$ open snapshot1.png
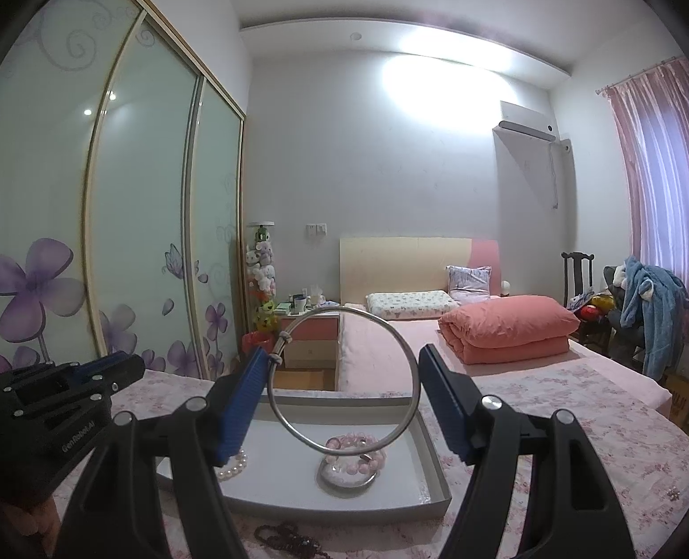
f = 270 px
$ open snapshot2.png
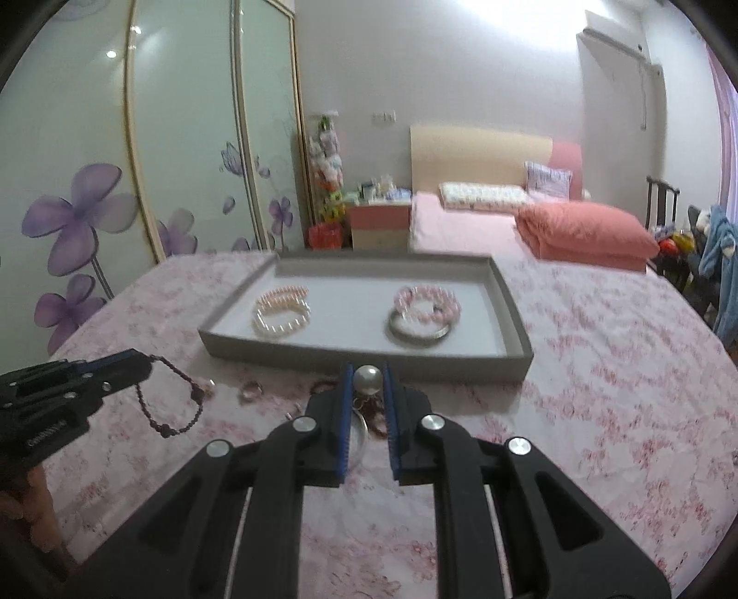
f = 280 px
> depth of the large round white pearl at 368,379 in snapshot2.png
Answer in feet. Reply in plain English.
Roughly 0.4 feet from the viewpoint.
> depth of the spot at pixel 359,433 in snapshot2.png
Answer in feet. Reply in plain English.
Close to 0.7 feet.
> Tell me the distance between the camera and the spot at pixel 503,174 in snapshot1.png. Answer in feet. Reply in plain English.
Somewhere near 7.4 feet.
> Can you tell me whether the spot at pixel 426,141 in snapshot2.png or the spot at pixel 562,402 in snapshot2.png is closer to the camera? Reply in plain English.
The spot at pixel 562,402 in snapshot2.png is closest.
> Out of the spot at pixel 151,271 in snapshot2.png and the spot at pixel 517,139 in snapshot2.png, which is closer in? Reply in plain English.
Closer: the spot at pixel 151,271 in snapshot2.png
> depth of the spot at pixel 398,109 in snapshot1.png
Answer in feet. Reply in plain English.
7.2 feet, roughly.
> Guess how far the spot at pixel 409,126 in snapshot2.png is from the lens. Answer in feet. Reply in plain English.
About 6.3 feet.
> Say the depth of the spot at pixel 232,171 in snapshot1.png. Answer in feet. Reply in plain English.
Close to 6.8 feet.
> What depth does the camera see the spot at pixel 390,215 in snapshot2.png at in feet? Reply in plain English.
Around 6.5 feet.
